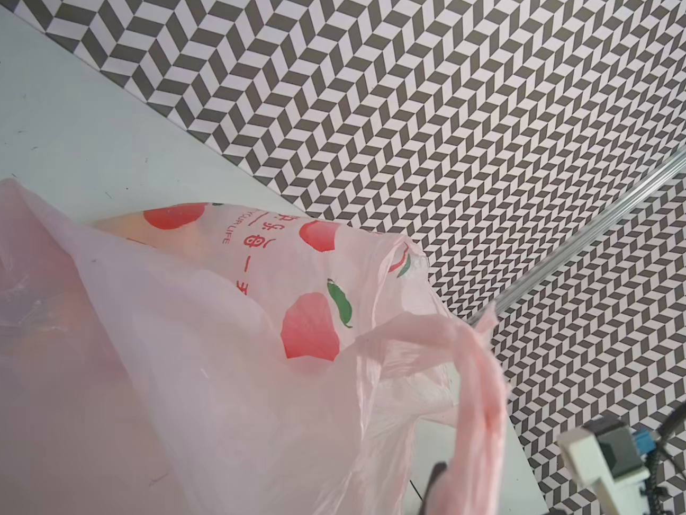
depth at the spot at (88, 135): 45 cm
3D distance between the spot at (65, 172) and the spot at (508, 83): 59 cm
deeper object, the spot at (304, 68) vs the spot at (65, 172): the spot at (304, 68)
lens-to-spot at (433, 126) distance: 60 cm
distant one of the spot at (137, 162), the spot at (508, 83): the spot at (508, 83)
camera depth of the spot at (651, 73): 57 cm
